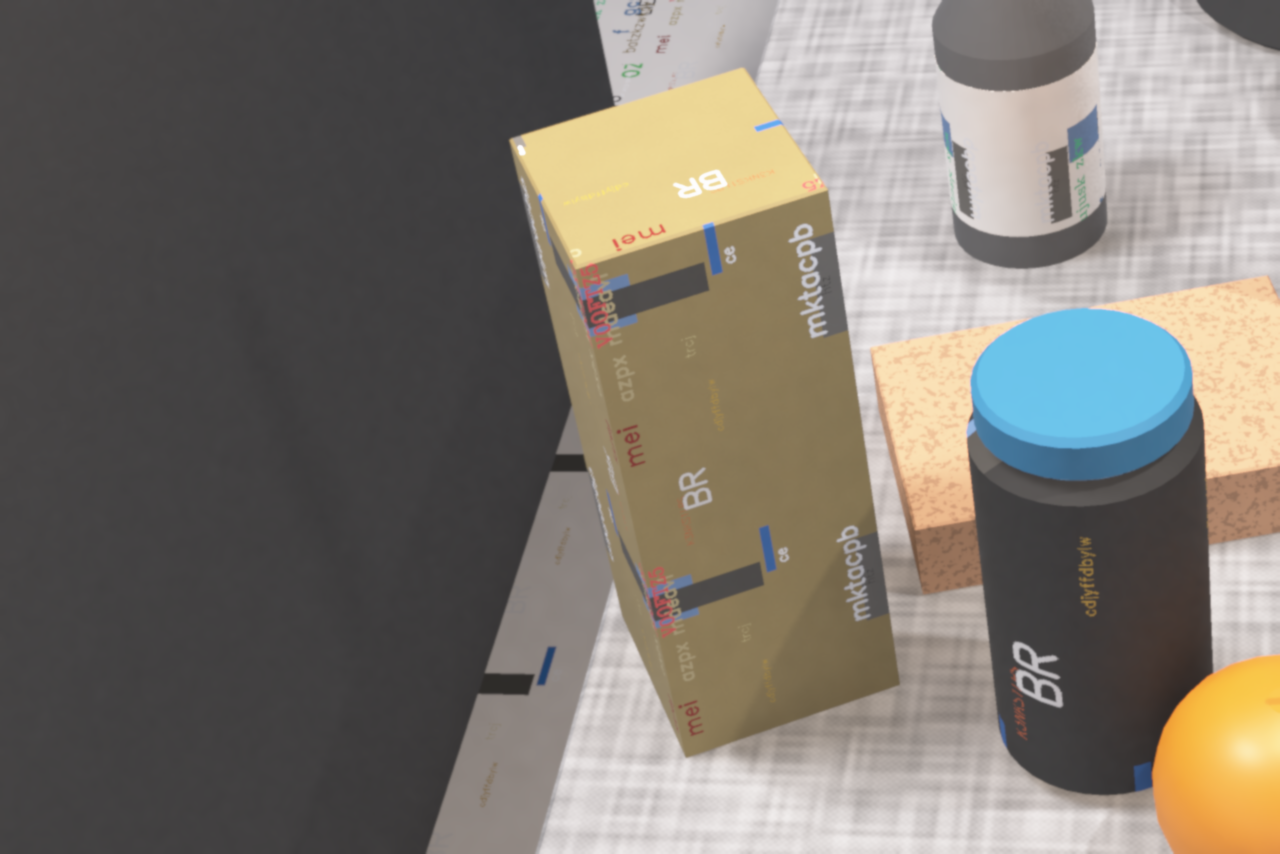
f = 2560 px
The camera's distance to the box seen at (715, 403) comes out to 71.6 cm.
From the viewpoint of this photo, the jar seen at (1090, 542) is 68.5 cm away.
Of the spot at pixel (964, 419) and the spot at pixel (56, 767), the one farther from the camera is the spot at pixel (56, 767).
As far as I can tell, the spot at pixel (664, 445) is 72.0 cm from the camera.
The distance between the lens and the spot at pixel (886, 392) is 86.9 cm.
